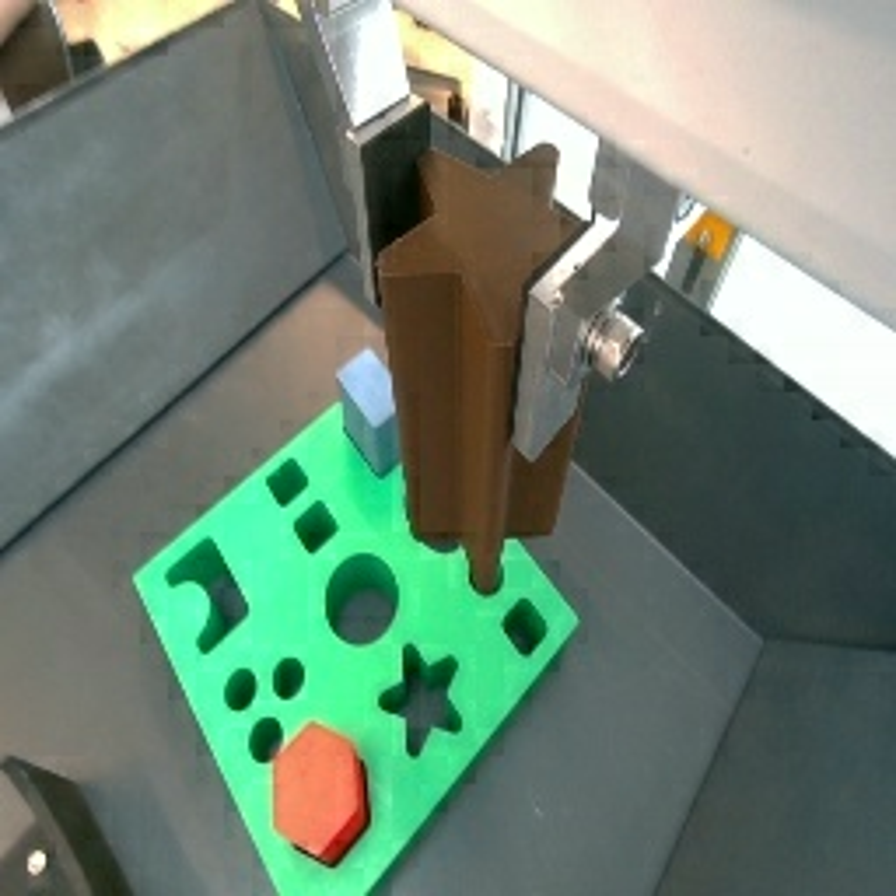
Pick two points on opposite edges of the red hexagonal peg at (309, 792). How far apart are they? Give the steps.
Physical span: about 4.9 cm
Edges: (274, 792), (365, 792)
Apparent span = 365 - 274 = 91 px
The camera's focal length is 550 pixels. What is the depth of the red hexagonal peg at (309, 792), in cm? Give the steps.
Distance = focal length * physical span / apparent span = 550 * 4.9 / 91 = 29.6 cm
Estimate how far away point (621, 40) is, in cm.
7.1
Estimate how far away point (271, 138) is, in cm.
56.5
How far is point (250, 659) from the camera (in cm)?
37.2
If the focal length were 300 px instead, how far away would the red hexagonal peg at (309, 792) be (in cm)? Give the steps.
Distance = focal length * physical span / apparent span = 300 * 4.9 / 91 = 16.2 cm
